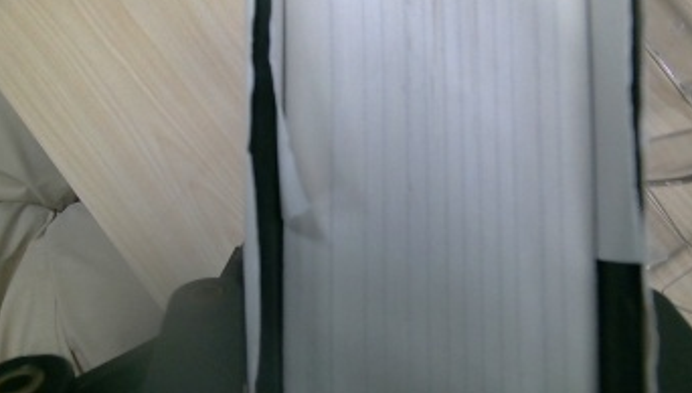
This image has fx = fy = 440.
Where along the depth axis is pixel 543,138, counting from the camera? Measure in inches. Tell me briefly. Depth: 2.4 inches.
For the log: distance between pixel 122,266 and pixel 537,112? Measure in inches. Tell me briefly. roughly 15.7 inches
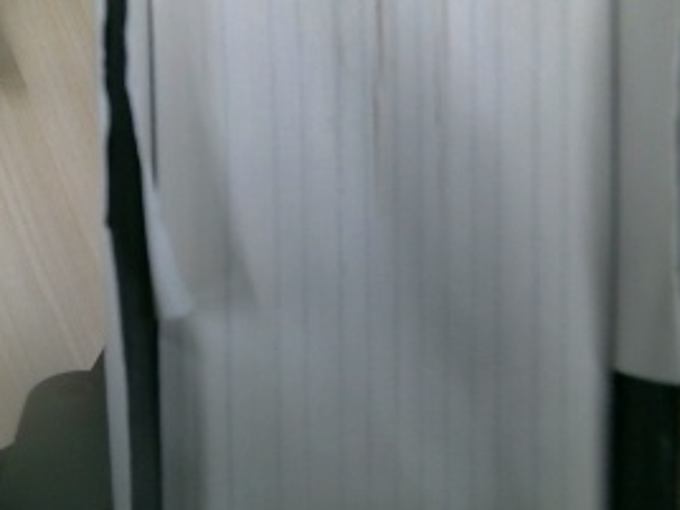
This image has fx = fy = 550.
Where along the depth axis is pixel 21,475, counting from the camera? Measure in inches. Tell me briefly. Depth: 2.3 inches.
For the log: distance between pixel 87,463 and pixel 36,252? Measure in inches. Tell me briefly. roughly 8.0 inches
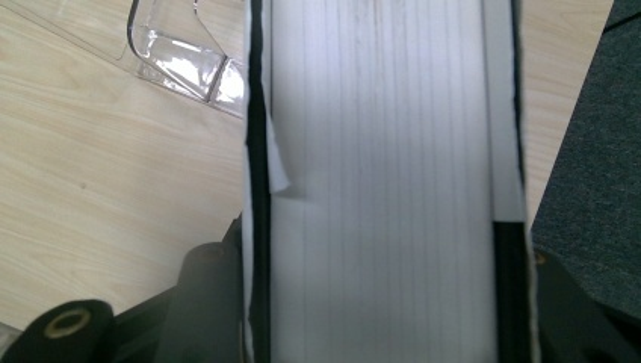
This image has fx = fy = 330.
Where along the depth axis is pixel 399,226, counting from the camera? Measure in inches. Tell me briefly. Depth: 2.4 inches.
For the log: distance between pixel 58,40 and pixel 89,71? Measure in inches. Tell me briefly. roughly 1.7 inches
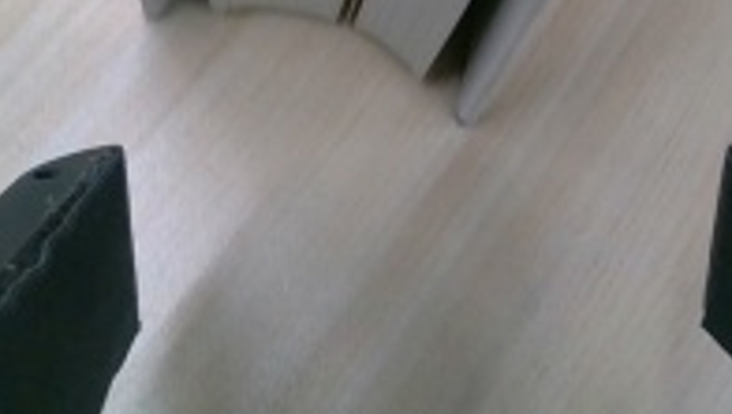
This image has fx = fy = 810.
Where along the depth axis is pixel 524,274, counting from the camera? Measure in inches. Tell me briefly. Depth: 5.6 inches.
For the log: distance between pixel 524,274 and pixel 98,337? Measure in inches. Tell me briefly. roughly 3.0 inches
